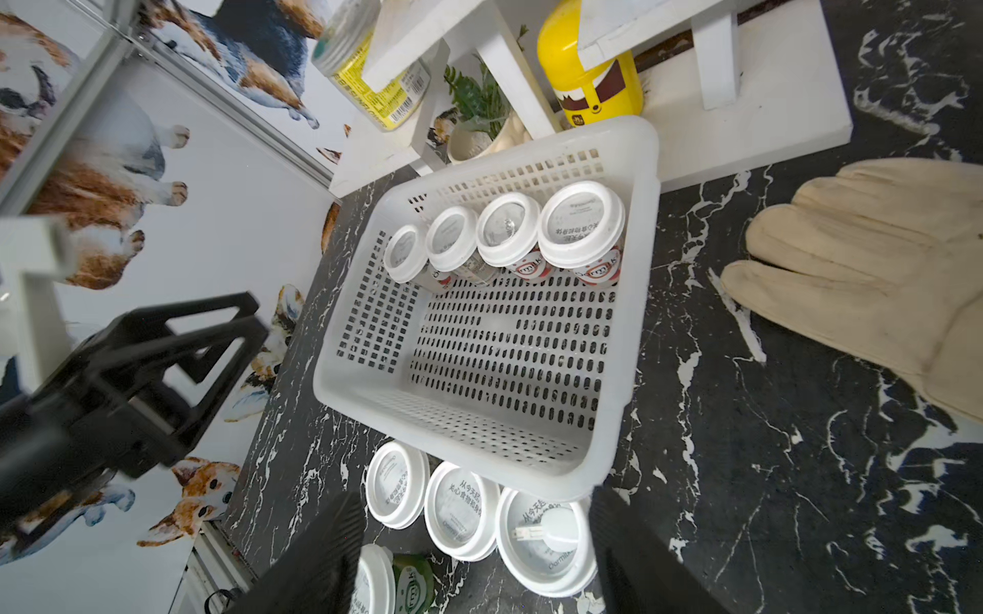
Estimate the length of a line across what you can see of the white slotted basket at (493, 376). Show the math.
Physical size ≈ 26.7 cm
Opposite edges: (450, 461), (543, 138)
Size in the image = √((543 - 450)² + (461 - 138)²) = 336 px
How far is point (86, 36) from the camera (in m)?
0.551
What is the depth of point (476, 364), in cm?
39.5
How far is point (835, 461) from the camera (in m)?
0.209
